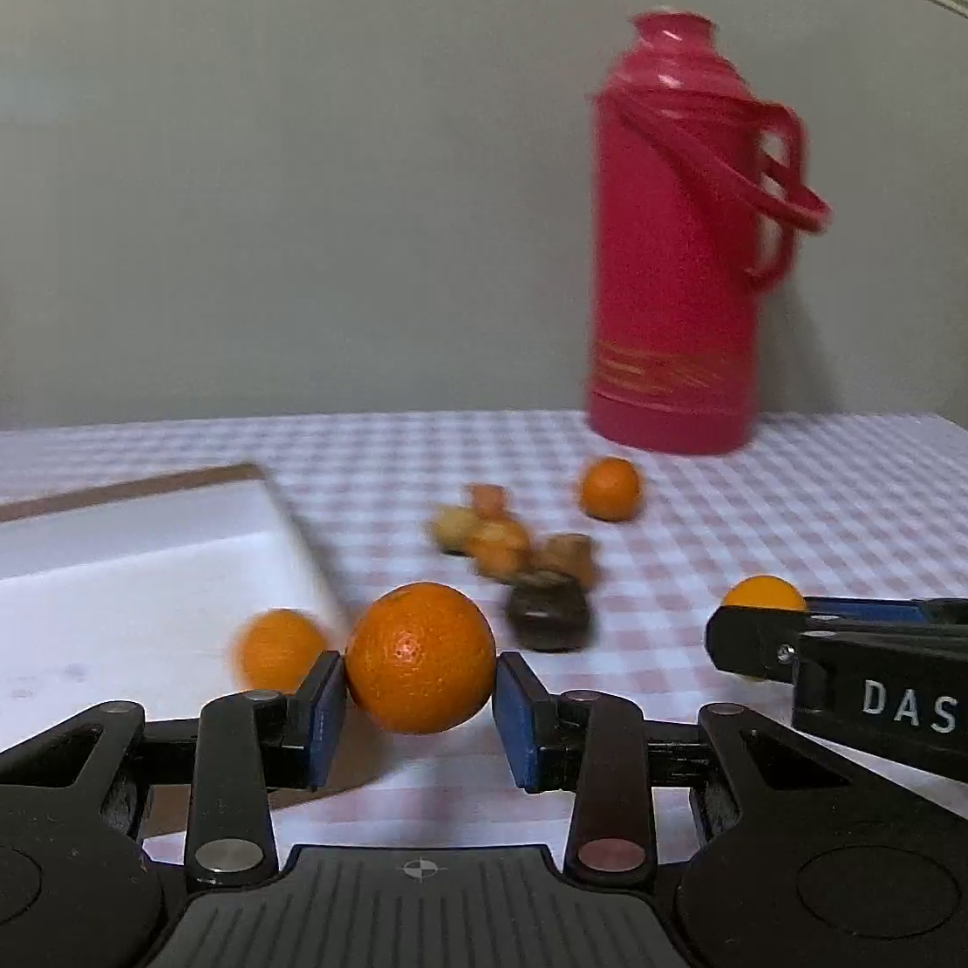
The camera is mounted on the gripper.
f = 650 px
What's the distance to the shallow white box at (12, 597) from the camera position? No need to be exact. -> Approximately 12 inches
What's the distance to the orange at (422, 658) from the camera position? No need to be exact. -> Approximately 5 inches
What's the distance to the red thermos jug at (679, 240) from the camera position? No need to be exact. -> Approximately 17 inches
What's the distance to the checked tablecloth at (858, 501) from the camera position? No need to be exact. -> Approximately 16 inches
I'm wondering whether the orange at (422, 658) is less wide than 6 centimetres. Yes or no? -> Yes
